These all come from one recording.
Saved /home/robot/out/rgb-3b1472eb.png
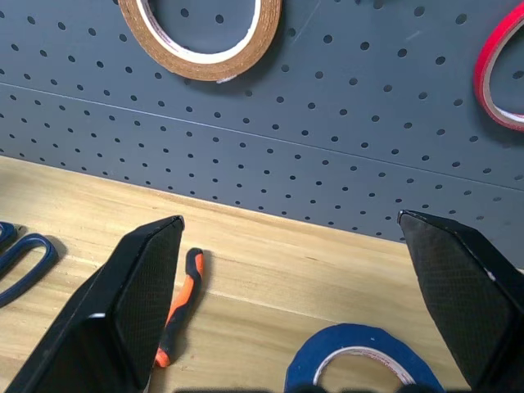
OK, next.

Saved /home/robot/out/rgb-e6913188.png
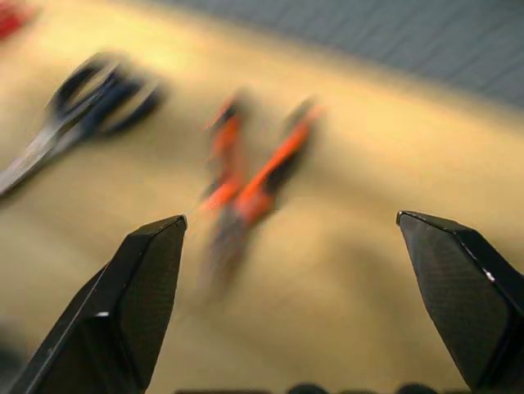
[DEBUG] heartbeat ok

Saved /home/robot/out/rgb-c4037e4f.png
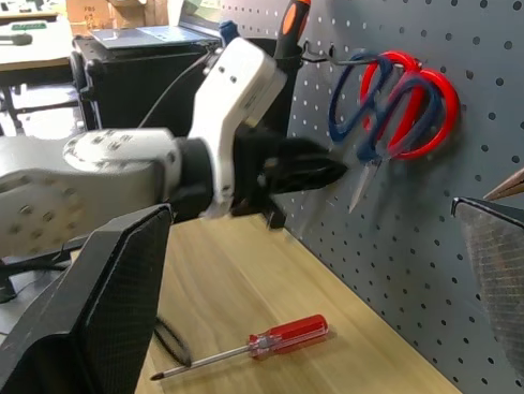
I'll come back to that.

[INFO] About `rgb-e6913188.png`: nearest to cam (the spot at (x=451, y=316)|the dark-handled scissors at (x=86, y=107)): the spot at (x=451, y=316)
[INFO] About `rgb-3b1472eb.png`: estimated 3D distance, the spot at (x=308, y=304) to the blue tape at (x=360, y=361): 5.6 centimetres
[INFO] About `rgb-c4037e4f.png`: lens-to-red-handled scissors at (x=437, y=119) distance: 31.3 centimetres
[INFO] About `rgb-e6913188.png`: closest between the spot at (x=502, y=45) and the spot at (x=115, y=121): the spot at (x=502, y=45)
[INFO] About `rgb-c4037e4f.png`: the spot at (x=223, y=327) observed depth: 44.9 centimetres
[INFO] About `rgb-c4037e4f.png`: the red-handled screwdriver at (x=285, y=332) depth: 42.1 centimetres
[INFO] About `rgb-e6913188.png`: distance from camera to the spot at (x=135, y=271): 6.9 centimetres
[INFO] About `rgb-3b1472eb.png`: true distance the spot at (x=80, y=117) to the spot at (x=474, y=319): 30.8 centimetres
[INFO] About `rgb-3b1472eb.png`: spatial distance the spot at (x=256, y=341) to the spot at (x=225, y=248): 8.7 centimetres
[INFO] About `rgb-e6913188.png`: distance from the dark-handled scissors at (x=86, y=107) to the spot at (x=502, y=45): 28.9 centimetres
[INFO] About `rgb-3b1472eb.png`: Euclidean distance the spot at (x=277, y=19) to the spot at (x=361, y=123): 9.1 centimetres
